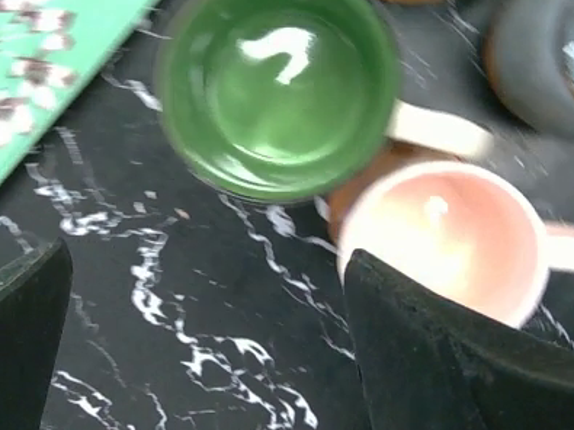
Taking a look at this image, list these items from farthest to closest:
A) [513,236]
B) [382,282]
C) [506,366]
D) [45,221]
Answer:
[45,221]
[513,236]
[382,282]
[506,366]

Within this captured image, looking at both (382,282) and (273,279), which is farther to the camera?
(273,279)

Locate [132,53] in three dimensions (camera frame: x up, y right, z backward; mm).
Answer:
(102, -97, -347)

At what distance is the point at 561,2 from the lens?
0.250 metres

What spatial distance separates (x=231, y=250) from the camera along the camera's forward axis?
0.369m

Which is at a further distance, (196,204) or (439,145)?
(196,204)

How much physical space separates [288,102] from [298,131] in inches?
0.56

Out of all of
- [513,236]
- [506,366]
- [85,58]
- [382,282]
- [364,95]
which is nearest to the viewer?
[506,366]

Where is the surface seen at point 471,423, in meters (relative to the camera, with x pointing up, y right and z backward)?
(-0.027, 0.024, -0.080)

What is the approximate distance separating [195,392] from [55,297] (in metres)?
0.276

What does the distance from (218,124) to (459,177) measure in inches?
4.40

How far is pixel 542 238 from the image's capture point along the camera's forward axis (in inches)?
10.34

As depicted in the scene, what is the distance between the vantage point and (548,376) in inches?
2.70

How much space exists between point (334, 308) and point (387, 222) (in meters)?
0.105

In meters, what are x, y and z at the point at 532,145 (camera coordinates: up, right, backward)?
(0.041, 0.141, -0.349)

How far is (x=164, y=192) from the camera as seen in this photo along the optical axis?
0.364 m

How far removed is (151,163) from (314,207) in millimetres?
107

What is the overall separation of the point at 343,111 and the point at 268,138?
36mm

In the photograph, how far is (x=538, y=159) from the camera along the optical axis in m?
0.351

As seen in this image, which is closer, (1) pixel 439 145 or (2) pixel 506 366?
(2) pixel 506 366

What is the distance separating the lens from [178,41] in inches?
9.14

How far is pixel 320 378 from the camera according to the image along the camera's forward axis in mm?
384

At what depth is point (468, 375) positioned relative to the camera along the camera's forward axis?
80 millimetres
